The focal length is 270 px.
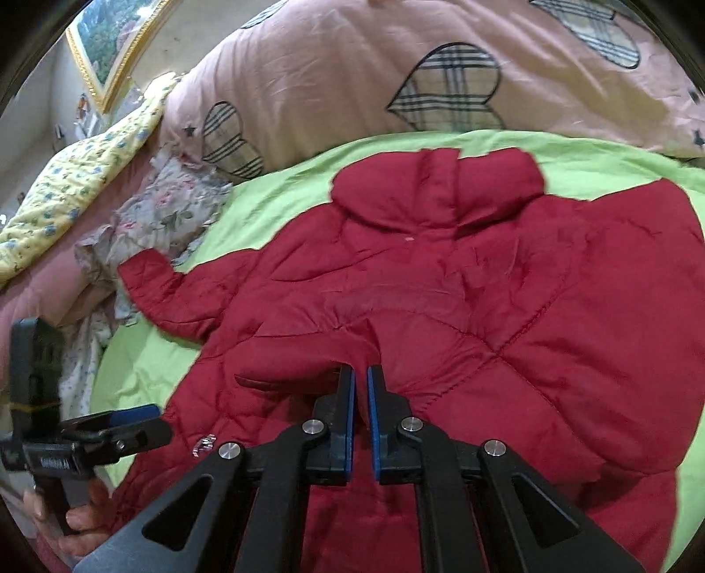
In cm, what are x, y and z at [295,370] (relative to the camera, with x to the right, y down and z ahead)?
(-3.3, 3.7, 14.0)

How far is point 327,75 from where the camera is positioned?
0.310 meters

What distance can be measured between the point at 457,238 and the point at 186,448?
0.351 m

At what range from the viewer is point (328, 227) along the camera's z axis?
1.010 feet

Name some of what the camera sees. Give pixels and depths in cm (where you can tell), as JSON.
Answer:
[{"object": "floral cloth", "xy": [168, 207], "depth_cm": 49.1}, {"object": "yellow flowered blanket", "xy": [79, 176]}, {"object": "folded sleeve", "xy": [507, 353], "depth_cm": 13.5}]

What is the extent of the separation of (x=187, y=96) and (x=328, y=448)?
70.3cm

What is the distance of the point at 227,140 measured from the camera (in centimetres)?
46.4

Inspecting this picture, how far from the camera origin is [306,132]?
411 mm

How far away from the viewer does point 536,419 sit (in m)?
0.107

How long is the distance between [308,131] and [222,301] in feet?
1.070

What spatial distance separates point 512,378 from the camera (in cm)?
12.5

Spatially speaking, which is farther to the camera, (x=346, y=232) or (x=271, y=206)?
(x=271, y=206)

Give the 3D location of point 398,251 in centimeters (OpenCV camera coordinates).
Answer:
(4.2, -5.0, 27.0)

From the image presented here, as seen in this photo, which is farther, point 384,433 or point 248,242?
point 248,242

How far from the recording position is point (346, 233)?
304 mm

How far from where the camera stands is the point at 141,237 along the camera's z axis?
449 millimetres

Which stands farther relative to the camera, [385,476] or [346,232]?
[346,232]

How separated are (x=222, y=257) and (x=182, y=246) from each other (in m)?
0.255
